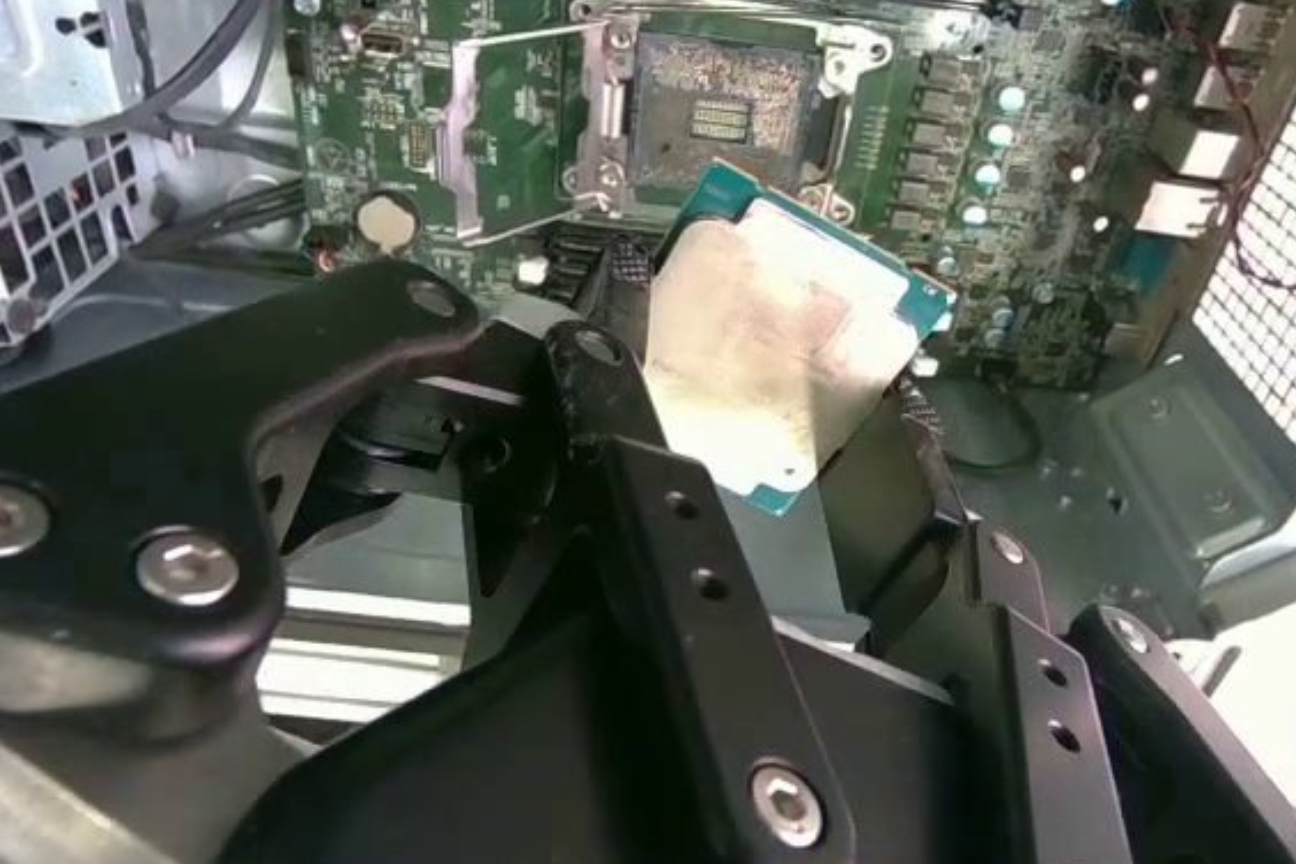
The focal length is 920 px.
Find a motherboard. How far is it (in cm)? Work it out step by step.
Location: (952, 56)
Opposite edges: (299, 125), (1232, 125)
Apparent span = 1232 - 299 = 933 px
Real span ~ 30.2 cm
Depth = focal length * real span / apparent span = 920 * 30.2 / 933 = 29.8 cm
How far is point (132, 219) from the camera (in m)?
0.33
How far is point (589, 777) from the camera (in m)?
0.07
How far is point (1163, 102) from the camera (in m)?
0.29
